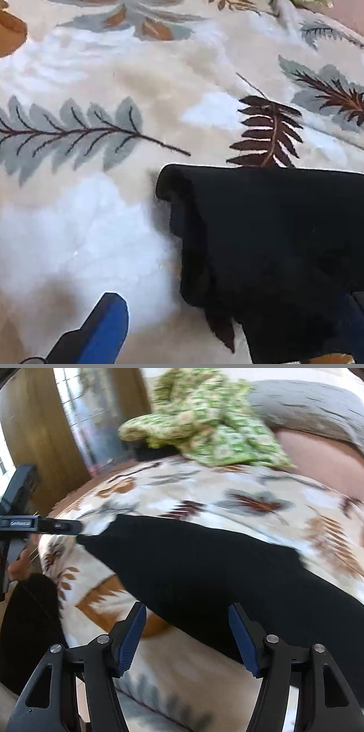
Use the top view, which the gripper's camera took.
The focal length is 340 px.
Question: What depth would a depth sensor at the camera report for the leaf-print blanket near column 30, row 153? (in centimeters)
Answer: 18.5 cm

Question: is the surface at column 154, row 109 behind the surface at column 60, row 240 depth-wise
Answer yes or no.
Answer: yes

Question: Let me know the depth of the surface at column 259, row 67. (in centimeters)
Answer: 32.9 cm

Question: Which is closer: the surface at column 251, row 23, the surface at column 169, row 238?
Answer: the surface at column 169, row 238

Question: How far does the camera sit from the surface at column 146, row 235? (in centimeters)
Answer: 18.3 cm

Question: Find the distance between the surface at column 174, row 48 and the camera. (in centimeters)
Answer: 25.4 cm

